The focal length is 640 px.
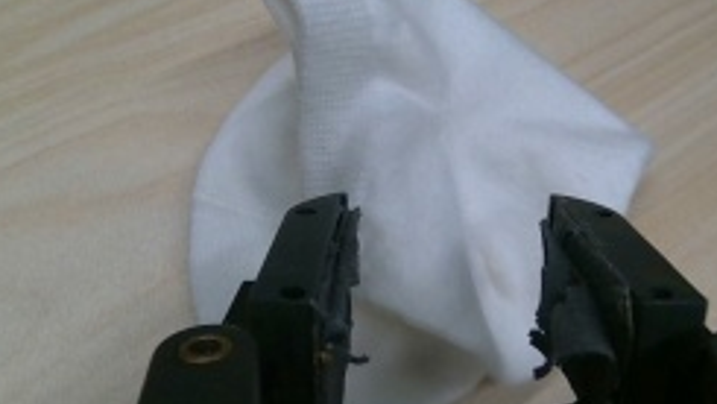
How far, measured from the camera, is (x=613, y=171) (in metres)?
0.139

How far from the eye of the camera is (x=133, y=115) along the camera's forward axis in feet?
0.486

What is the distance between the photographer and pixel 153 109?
0.150 metres

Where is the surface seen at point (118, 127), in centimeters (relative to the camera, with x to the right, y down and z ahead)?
(-5.4, -1.7, 14.7)

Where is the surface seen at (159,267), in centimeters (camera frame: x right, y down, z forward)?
(-4.1, 1.4, 13.3)

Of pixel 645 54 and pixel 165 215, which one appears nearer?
pixel 165 215

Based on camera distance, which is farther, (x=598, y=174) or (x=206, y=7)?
(x=206, y=7)

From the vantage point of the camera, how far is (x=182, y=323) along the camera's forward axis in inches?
5.06

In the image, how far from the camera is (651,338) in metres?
0.071

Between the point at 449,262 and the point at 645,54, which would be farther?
the point at 645,54

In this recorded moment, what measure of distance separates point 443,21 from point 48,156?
91mm

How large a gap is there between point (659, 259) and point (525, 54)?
0.078 m

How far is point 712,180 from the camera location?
157mm

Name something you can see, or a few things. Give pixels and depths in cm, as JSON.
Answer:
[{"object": "crumpled white cotton sock", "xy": [419, 159], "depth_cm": 11.5}]

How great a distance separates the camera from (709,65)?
175mm

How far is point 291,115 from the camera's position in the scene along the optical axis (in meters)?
0.148

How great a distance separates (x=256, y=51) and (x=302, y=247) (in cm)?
8.9

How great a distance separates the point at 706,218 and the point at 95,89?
0.150 metres
